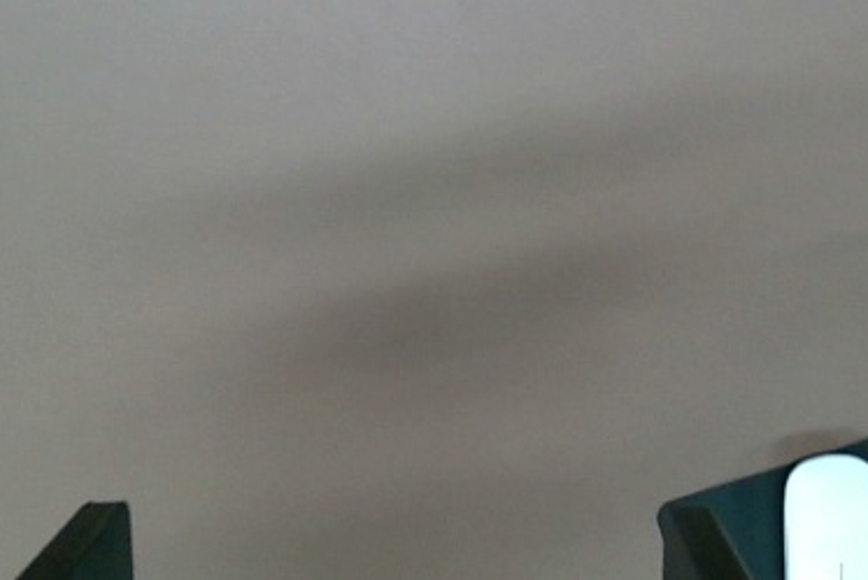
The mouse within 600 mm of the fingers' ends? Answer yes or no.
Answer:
Yes
